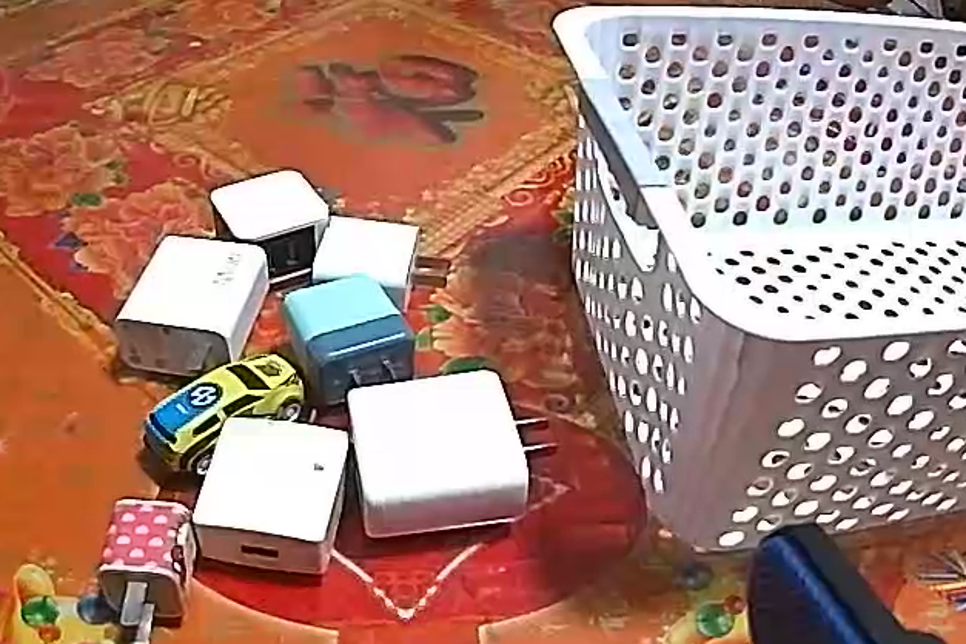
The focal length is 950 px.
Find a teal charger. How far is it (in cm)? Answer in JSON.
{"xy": [345, 327], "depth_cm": 37.1}
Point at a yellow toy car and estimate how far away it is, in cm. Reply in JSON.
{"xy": [261, 389], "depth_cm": 35.6}
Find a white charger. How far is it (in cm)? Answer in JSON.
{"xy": [439, 452], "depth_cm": 31.4}
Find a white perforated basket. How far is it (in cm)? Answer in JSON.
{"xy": [885, 271], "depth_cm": 41.6}
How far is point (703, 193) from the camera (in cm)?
43.2
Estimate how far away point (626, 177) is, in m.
0.290
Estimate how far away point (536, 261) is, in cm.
45.5
